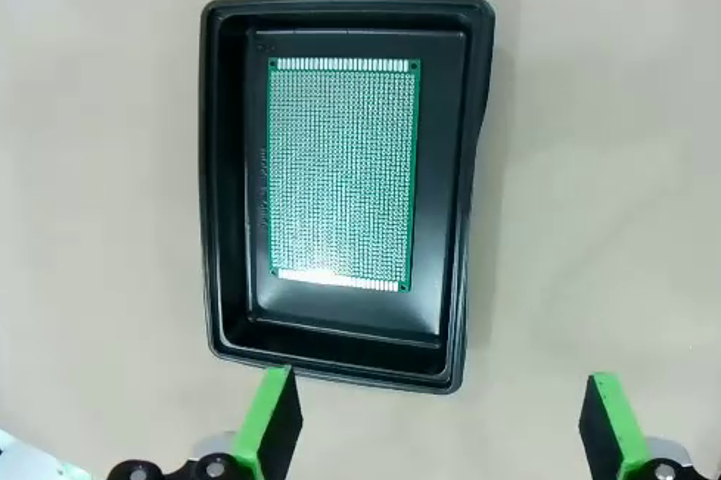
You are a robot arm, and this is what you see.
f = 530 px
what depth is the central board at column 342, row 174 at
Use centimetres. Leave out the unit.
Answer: 26.5
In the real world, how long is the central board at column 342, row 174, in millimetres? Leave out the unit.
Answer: 120
